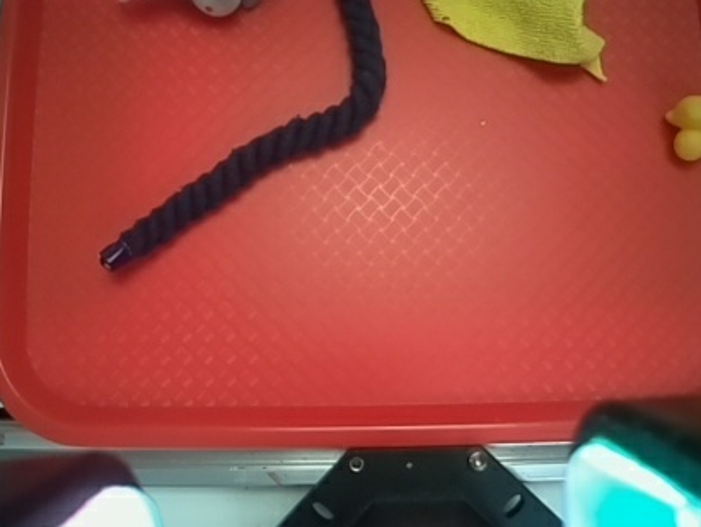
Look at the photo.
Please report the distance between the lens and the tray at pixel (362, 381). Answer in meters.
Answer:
Approximately 0.285 meters.
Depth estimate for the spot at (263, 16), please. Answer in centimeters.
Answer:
Approximately 31.1 centimeters.
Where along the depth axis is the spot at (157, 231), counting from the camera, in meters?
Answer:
Approximately 0.288 meters.
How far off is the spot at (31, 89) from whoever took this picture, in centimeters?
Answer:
Approximately 30.5 centimeters.
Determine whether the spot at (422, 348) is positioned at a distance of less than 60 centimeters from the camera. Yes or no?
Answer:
Yes.
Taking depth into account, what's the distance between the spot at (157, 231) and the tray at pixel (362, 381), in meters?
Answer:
Approximately 0.129 meters.
